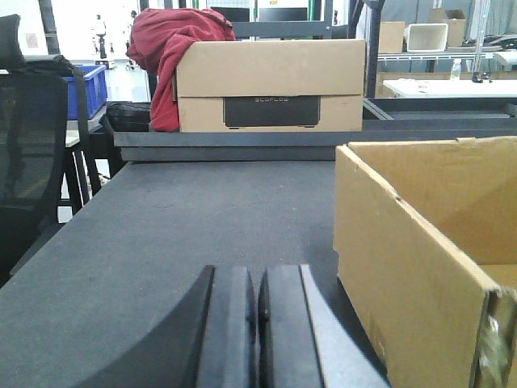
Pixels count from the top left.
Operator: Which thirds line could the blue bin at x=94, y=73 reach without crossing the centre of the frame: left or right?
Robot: left
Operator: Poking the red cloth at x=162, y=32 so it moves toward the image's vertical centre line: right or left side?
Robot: left
